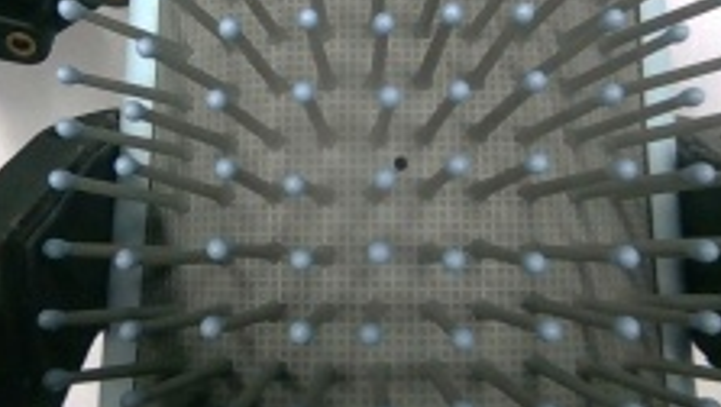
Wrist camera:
<question>Are the camera and pixel (577, 124) more than 170 millimeters apart? Write 1 for yes and 0 for no.</question>
<answer>0</answer>
<question>Please report the distance between the lens and pixel (425, 156). A rough figure will do.</question>
<answer>About 82 millimeters.</answer>
<question>Tell me the distance from the camera to pixel (215, 395). A rough figure will do.</question>
<answer>About 78 millimeters.</answer>
<question>how far between pixel (425, 156) and pixel (577, 124)
A rough figure will do.</question>
<answer>About 19 millimeters.</answer>
<question>Looking at this photo, what's the depth of pixel (40, 43)? A rough figure will do.</question>
<answer>About 120 millimeters.</answer>
<question>quick q: pixel (308, 166) under 60 millimeters from the cam? Write 1 for yes and 0 for no.</question>
<answer>0</answer>
<question>Is pixel (312, 350) less than 30 millimeters away from where the picture was taken? Write 1 for yes and 0 for no.</question>
<answer>0</answer>
